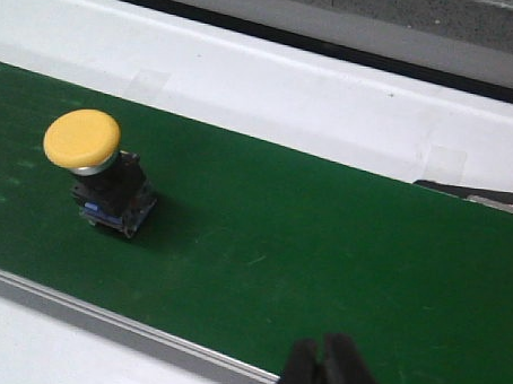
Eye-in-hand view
(1) If the yellow button at (84, 138) were slid straight up to the top edge of the photo, would it still be in the right half?
Solution: No.
(2) Placing a thin print of this photo face up on a lightbox and looking down, which side would the yellow button at (84, 138) appear on: right or left?
Solution: Left.
